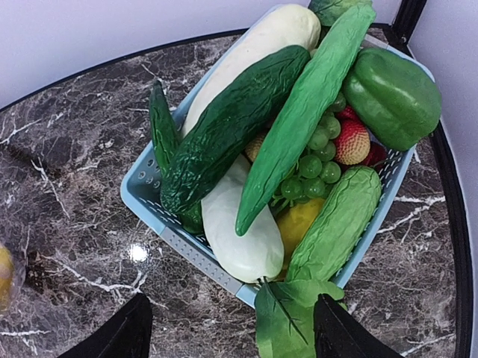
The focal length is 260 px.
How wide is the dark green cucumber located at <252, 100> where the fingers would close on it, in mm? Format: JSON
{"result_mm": 41}
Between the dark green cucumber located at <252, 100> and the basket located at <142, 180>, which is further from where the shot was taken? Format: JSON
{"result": "basket"}
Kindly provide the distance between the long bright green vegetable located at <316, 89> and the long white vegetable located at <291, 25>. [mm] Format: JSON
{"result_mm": 90}
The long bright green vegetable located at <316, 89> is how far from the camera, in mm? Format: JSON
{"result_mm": 168}
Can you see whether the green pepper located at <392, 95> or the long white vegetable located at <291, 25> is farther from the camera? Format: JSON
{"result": "long white vegetable"}
